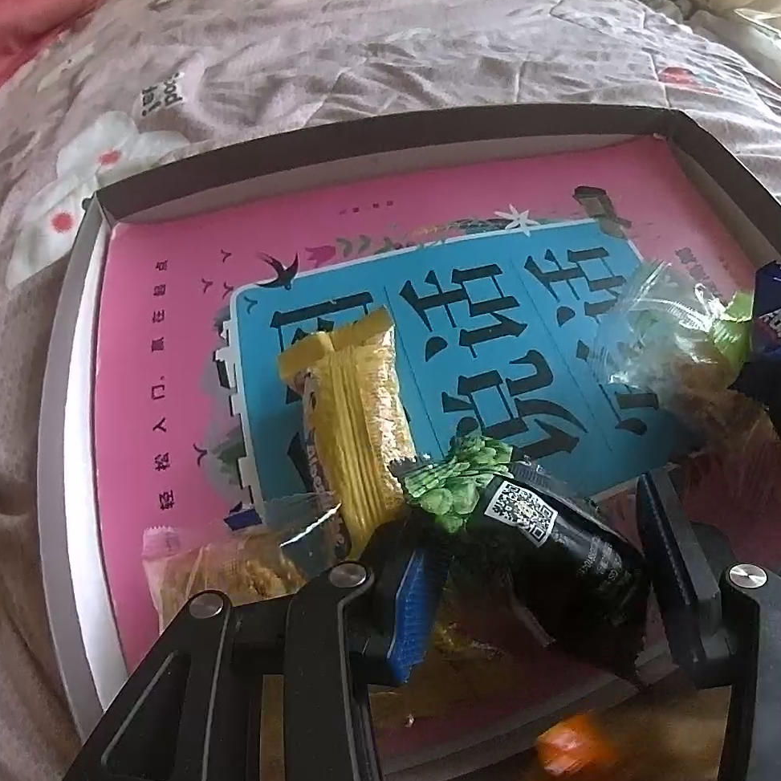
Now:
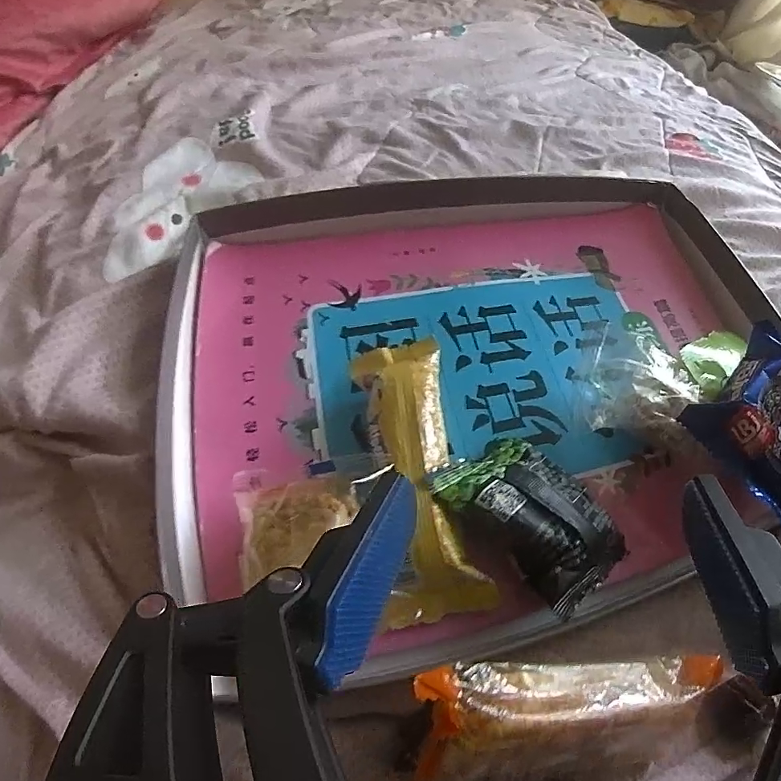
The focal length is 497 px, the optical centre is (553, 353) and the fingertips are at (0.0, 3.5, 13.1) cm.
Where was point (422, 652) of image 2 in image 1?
[427, 753]
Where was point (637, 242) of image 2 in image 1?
[646, 180]
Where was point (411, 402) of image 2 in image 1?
[357, 406]
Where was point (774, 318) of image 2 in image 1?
out of view
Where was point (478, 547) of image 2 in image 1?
[478, 610]
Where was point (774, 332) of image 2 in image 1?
out of view
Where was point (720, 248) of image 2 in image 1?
[748, 182]
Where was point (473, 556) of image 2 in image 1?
[471, 625]
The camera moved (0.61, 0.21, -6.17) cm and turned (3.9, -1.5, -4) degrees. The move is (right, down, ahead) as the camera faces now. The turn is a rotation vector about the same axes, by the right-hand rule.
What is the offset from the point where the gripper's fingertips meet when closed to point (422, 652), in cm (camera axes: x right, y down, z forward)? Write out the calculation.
In image 1: (427, 753)
Lens distortion: too large to triangulate
Estimated depth ~ 13.8 cm
Right of the camera ~ -4.3 cm
Down from the camera ~ 9.8 cm
Offset = (right, down, depth) - fingertips = (-4.3, 9.8, 13.8) - (0.0, 3.5, 13.1) = (-4.3, 6.3, 0.7) cm
Between the fingers? no
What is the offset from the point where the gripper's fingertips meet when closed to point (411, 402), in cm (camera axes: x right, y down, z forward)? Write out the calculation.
In image 1: (357, 406)
Lens distortion: small
Without the rotation = (357, 406) rotated by (-3.9, 1.5, 4) degrees = (366, 426)
Disparity in x = 366 - 411 = -45 px
Pixels from centre = 366 - 553 = -187 px
Depth = (focal length * move right - pixels from centre * move ahead) / disparity = (497 * 0.61 - (-187) * (-6.17)) / (-45) = (303.17 - 1153.79) / (-45) = -850.62 / (-45) = 18.9 cm
Right of the camera = (x - centre x) * depth / focal length = (411 - 553) * 18.9 / 497 = -5.4 cm
Down from the camera = (y - centre y) * depth / focal length = (402 - 353) * 18.9 / 497 = 1.9 cm
Offset = (right, down, depth) - fingertips = (-5.4, 1.9, 18.9) - (0.0, 3.5, 13.1) = (-5.4, -1.6, 5.8) cm
Between the fingers? no
